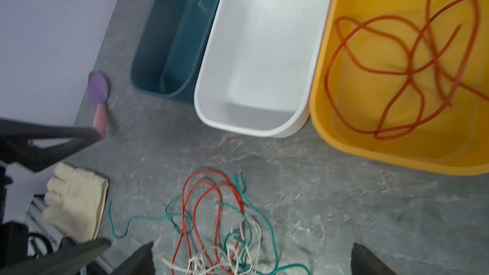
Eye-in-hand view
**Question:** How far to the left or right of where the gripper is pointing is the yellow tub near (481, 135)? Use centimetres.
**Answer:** The sideways correction needed to align the end effector with the yellow tub near (481, 135) is 21.8 centimetres right.

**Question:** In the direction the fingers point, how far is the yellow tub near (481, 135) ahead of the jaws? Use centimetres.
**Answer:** The fingertips would draw even with the yellow tub near (481, 135) after a forward move of 11.3 centimetres.

